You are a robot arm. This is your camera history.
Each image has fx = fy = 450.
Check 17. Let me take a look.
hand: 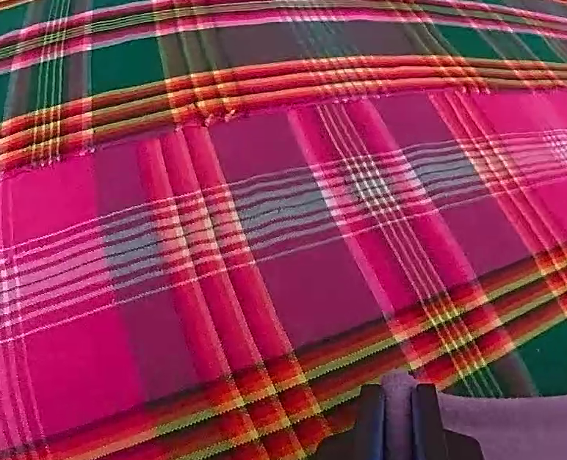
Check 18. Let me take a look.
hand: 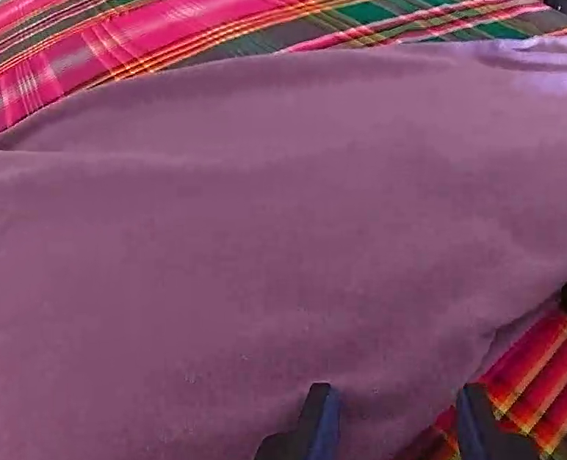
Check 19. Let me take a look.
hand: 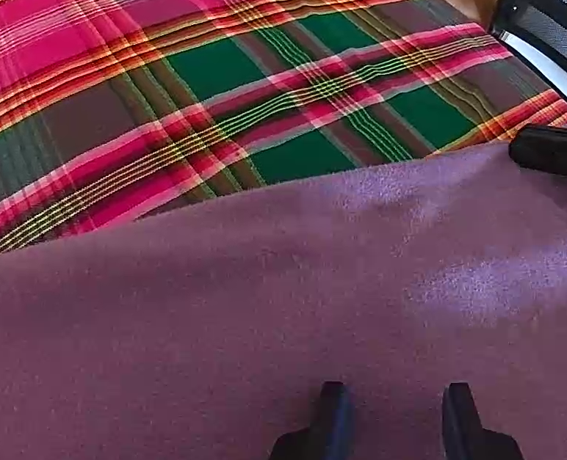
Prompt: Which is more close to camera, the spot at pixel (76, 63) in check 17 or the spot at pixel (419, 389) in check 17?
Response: Going with the spot at pixel (419, 389) in check 17.

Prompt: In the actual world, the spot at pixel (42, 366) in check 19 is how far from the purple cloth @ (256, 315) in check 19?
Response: Close to 6.5 cm.

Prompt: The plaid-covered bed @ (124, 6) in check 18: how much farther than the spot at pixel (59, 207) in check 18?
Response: Close to 19.0 cm.

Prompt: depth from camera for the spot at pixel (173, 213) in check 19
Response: 13.8 cm.

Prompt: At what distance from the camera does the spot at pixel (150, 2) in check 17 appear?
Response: About 22.3 cm from the camera.

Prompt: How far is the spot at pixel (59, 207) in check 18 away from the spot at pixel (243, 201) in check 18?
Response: The distance is about 7.8 cm.

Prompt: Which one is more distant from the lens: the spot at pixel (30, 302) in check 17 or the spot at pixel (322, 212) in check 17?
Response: I'd go with the spot at pixel (322, 212) in check 17.

